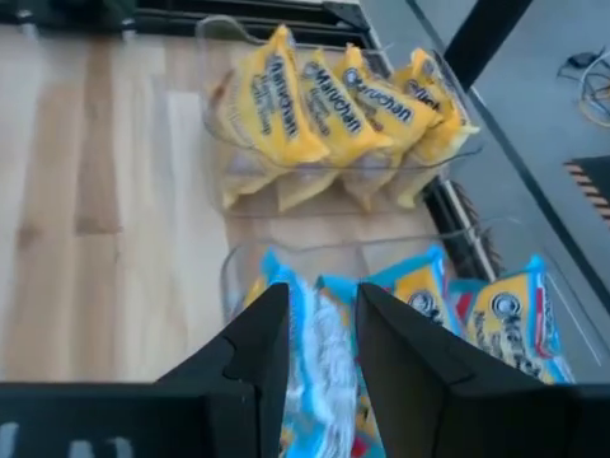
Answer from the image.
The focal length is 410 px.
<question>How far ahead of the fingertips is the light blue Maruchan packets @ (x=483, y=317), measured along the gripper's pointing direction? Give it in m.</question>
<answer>0.173m</answer>
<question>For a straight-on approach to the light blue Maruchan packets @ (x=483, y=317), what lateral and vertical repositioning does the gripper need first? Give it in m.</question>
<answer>0.136m to the right and 0.115m down</answer>
